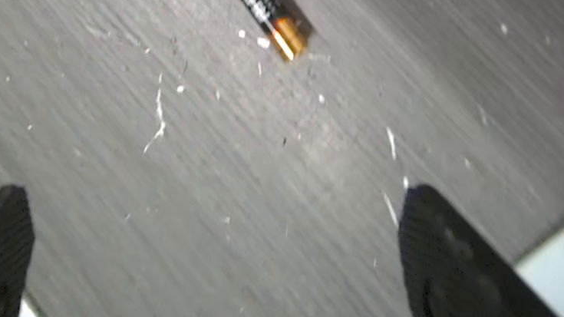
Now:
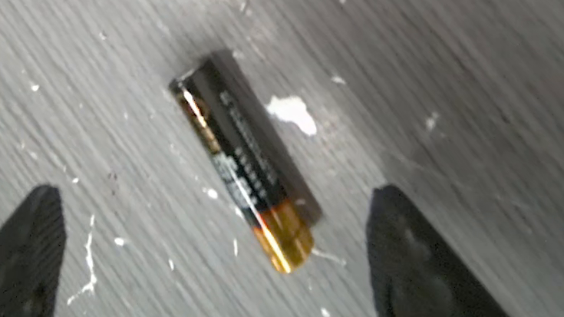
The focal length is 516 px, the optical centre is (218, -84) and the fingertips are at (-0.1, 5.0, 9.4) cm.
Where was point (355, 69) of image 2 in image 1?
out of view
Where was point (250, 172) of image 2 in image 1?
out of view
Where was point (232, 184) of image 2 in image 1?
[252, 8]
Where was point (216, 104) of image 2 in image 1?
out of view
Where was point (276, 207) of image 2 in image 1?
[281, 18]
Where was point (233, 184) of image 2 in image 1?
[253, 8]
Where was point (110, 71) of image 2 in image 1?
out of view
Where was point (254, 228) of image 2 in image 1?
[268, 35]
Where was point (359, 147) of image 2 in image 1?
out of view
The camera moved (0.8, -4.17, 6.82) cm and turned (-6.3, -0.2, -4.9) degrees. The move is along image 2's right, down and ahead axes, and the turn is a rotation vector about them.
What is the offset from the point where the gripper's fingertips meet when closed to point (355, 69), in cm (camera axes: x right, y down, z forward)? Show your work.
Same point in image 1: out of view, so can't triangulate
Estimated depth ~ 10.4 cm
Right of the camera ~ 2.8 cm
Down from the camera ~ 2.9 cm
Offset = (right, down, depth) - fingertips = (2.8, 2.9, 10.4) - (-0.1, 5.0, 9.4) = (2.9, -2.1, 1.0) cm
Is that point where the fingertips would close? no
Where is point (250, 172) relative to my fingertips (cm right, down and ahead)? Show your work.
Same point in image 1: out of view, so can't triangulate
Estimated depth ~ 10.7 cm
Right of the camera ~ 0.7 cm
Down from the camera ~ 5.0 cm
Offset = (right, down, depth) - fingertips = (0.7, 5.0, 10.7) - (-0.1, 5.0, 9.4) = (0.8, 0.0, 1.3) cm
Is that point where the fingertips would close? maybe
